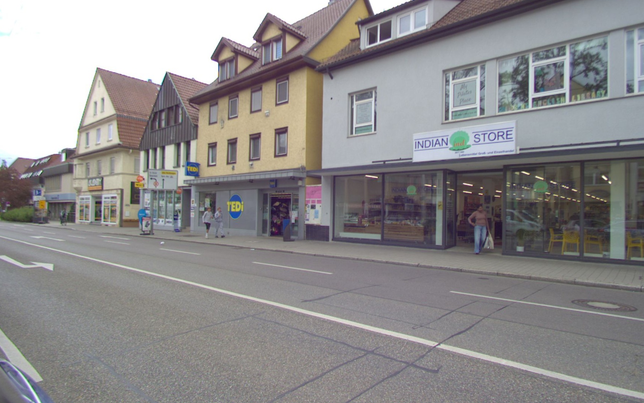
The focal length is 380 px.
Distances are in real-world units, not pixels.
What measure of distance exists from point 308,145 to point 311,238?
454 cm

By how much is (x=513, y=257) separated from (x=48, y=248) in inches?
648

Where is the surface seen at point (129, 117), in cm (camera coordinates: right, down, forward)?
(-1788, -752, 3543)

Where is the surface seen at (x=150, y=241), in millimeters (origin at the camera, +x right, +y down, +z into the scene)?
(-8853, 2003, 19766)

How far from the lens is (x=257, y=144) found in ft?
71.1

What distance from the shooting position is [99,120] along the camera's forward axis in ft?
126

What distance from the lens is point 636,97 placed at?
10164 mm

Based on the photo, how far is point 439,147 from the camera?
1290 cm

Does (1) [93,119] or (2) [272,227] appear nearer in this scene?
(2) [272,227]

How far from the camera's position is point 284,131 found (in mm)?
19779

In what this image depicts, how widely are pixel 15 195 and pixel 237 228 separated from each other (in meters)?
57.0

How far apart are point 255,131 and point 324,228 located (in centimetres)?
749

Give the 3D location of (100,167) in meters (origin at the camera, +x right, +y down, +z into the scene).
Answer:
(-22.19, -3.35, 38.31)

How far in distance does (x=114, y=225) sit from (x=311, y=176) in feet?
80.4

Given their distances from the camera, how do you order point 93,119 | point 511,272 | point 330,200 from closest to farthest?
point 511,272
point 330,200
point 93,119

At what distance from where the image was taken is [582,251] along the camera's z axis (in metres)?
11.0

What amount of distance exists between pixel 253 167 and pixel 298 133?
12.7 feet

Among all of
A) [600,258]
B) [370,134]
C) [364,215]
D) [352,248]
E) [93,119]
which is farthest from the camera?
[93,119]

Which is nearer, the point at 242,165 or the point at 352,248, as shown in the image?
the point at 352,248

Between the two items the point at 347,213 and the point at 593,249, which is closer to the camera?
the point at 593,249

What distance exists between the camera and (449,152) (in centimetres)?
1267

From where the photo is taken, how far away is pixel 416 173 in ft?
51.2

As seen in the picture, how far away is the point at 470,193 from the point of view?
29.7 meters
